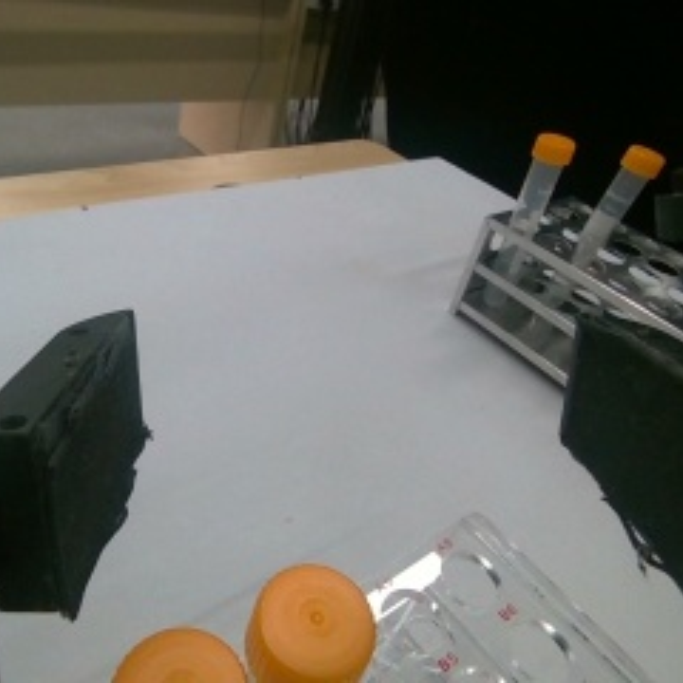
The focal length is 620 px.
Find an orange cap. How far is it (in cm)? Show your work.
Position in the image: (308, 641)
Endpoints: (251, 623), (371, 623)
Apparent size = 371 - 251 = 120 px
Actual size ~ 2.0 cm
Depth = focal length * actual size / apparent size = 620 * 2.0 / 120 = 10.3 cm
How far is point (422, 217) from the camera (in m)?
0.541
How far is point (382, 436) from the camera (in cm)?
31.5
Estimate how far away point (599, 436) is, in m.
0.101
